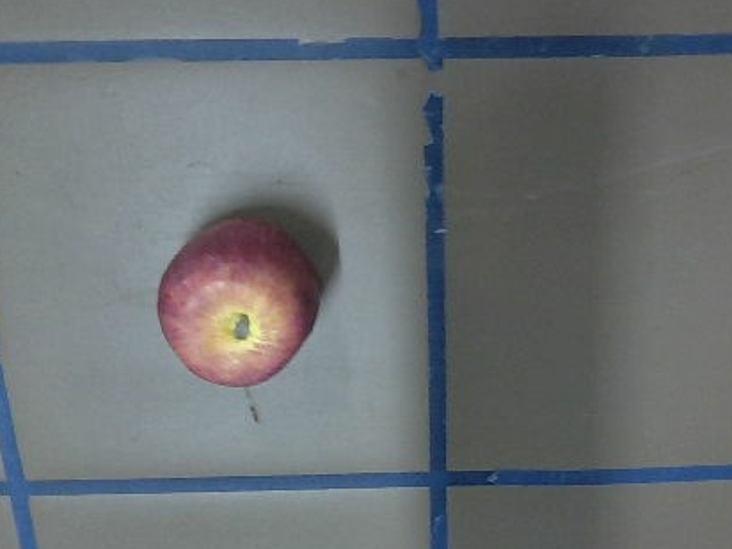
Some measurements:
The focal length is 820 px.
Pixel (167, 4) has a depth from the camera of 39.6 cm.
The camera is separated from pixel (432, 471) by 46.8 cm.
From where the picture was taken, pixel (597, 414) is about 45.3 cm away.
